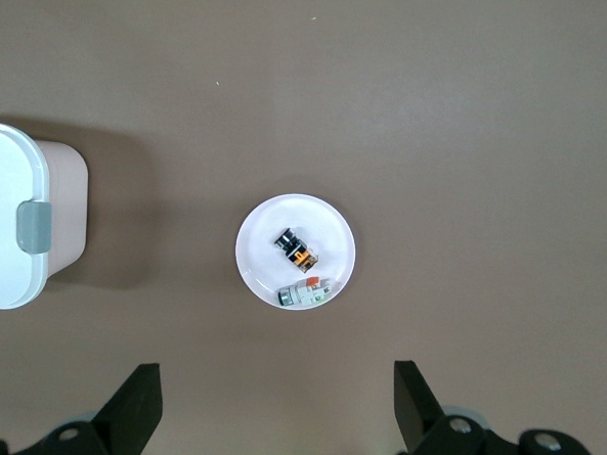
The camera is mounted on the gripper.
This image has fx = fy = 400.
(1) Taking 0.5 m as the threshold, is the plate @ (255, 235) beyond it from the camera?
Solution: yep
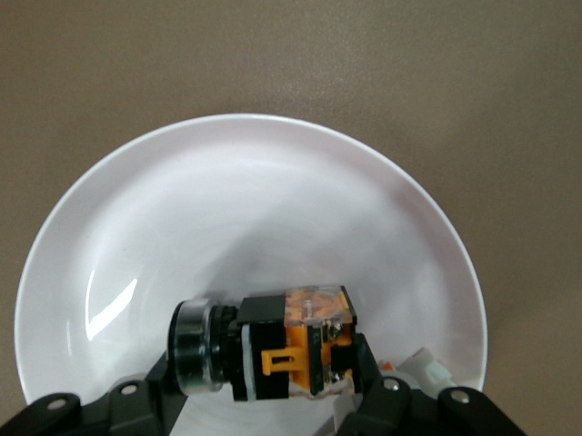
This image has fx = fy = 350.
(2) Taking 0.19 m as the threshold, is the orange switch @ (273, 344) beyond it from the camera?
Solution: nope
